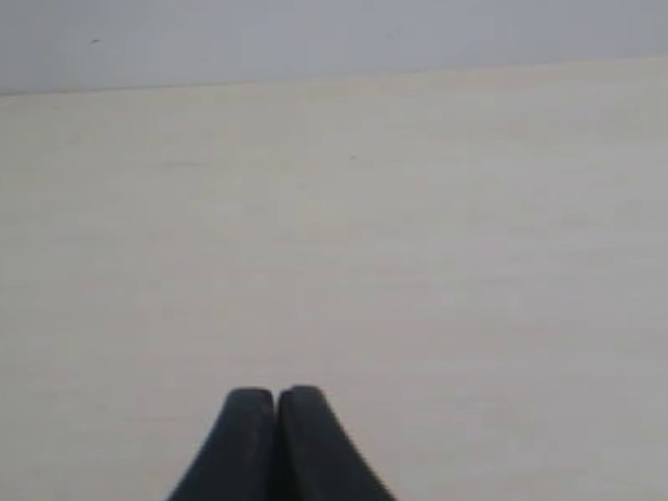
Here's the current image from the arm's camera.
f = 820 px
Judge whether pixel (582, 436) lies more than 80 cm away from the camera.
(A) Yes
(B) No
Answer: B
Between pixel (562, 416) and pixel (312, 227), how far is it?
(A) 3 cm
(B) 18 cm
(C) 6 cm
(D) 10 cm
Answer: B
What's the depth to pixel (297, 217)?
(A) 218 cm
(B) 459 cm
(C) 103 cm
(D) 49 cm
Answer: D
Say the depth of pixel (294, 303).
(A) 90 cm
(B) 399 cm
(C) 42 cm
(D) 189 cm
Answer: C
